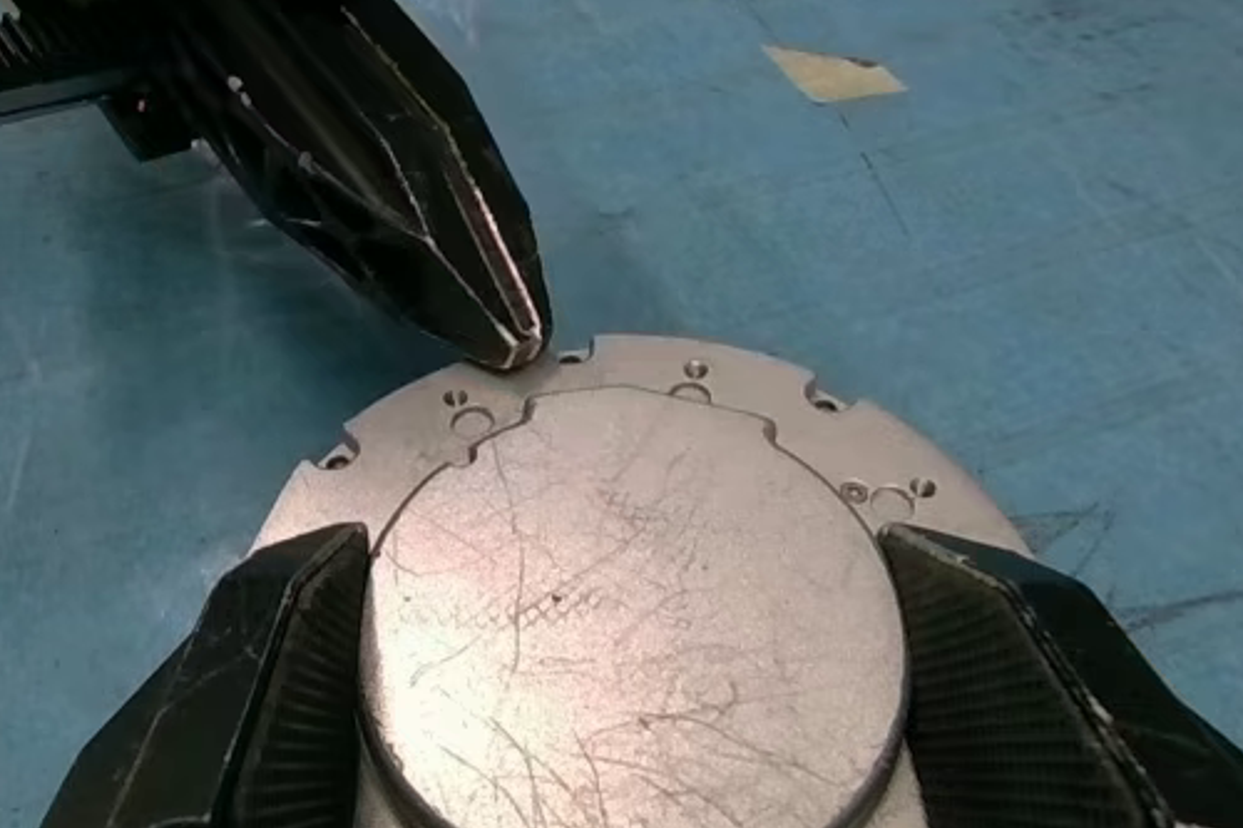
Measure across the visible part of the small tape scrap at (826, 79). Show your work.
Real size ≈ 2.8 cm
Edges: (782, 72), (900, 91)
Size in the image = √((900 − 782)² + (91 − 72)²) = 120 px
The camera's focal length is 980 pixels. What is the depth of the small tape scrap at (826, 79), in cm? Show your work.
Depth = focal length × real size ÷ size in the image = 980 × 2.8 ÷ 120 = 22.9 cm
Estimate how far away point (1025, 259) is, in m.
0.191
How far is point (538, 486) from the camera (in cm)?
10.5
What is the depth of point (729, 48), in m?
0.240
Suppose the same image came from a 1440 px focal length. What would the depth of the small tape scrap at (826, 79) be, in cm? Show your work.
Depth = focal length × real size ÷ size in the image = 1440 × 2.8 ÷ 120 = 33.6 cm
